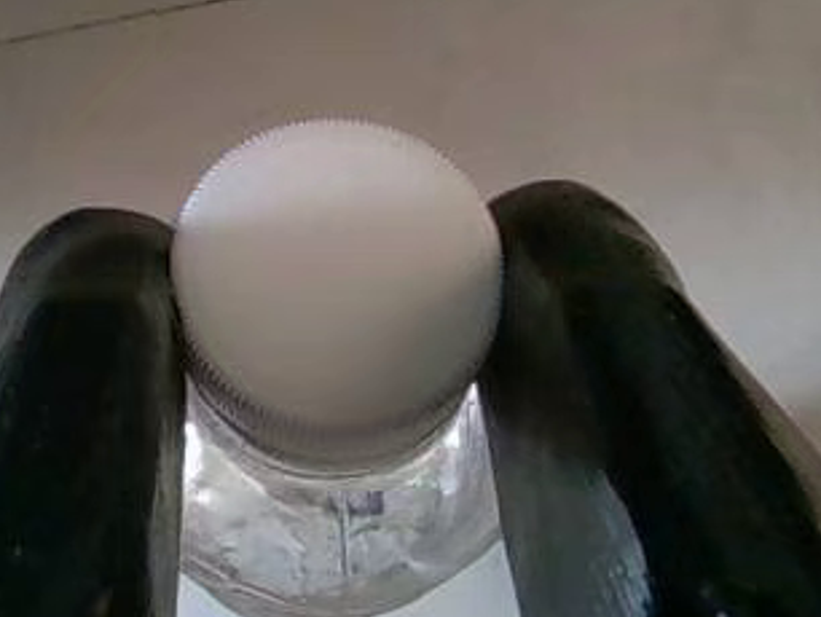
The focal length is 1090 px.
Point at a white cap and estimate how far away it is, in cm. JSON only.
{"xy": [334, 258], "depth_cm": 8.7}
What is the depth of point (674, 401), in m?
0.07
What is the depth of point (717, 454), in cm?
6.2
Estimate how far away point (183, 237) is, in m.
0.09
